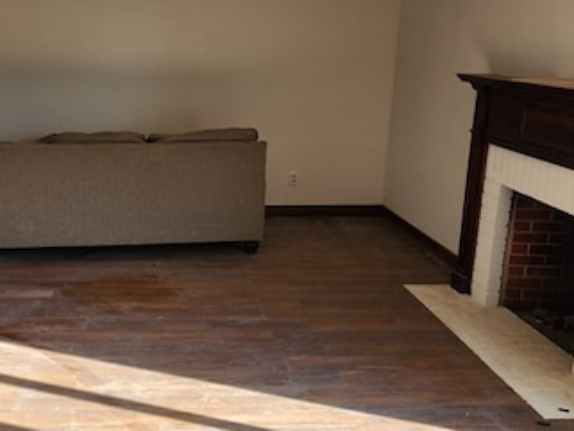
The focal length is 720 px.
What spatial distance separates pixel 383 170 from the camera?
615cm

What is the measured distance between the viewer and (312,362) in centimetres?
335

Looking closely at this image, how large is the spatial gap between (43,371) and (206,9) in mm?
3441

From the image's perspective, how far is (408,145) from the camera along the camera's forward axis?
568cm

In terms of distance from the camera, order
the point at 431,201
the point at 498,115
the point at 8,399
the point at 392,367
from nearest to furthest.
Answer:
1. the point at 8,399
2. the point at 392,367
3. the point at 498,115
4. the point at 431,201

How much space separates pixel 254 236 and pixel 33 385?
7.17 feet

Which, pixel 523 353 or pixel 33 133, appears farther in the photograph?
pixel 33 133

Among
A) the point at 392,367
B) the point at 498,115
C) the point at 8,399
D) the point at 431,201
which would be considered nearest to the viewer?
the point at 8,399

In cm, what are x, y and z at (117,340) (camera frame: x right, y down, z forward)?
(-83, 61, 342)

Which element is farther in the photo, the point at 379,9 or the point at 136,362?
the point at 379,9

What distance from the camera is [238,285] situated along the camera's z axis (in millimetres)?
4289

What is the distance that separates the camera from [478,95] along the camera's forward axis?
13.7ft

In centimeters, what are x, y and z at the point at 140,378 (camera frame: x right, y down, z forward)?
(-64, 71, 306)

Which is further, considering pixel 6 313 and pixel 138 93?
pixel 138 93

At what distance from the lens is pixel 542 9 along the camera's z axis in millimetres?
3938

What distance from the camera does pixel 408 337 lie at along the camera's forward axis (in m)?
3.72

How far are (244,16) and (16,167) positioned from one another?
2294 millimetres

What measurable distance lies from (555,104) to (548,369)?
121 cm

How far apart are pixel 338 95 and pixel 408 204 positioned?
105cm

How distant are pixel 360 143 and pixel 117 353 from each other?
10.9 ft

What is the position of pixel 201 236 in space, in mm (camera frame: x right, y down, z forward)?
(-576, 143, 4727)

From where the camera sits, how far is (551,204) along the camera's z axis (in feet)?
11.8

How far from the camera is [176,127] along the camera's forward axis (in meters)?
5.70
